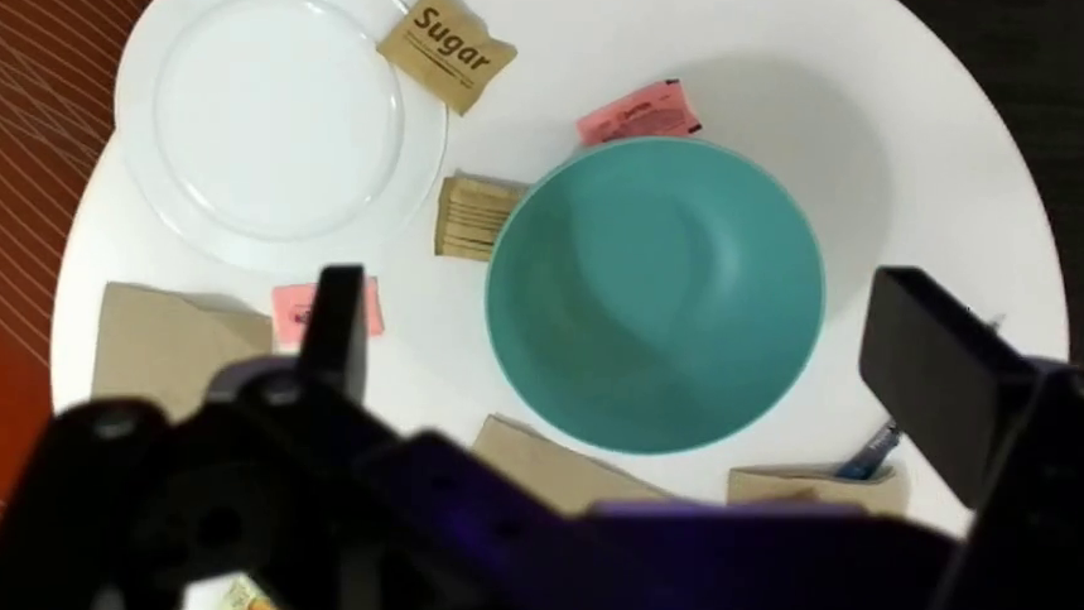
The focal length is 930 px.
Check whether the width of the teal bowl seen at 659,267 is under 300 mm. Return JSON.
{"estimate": true}

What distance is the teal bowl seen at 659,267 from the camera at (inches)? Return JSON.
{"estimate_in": 20.9}

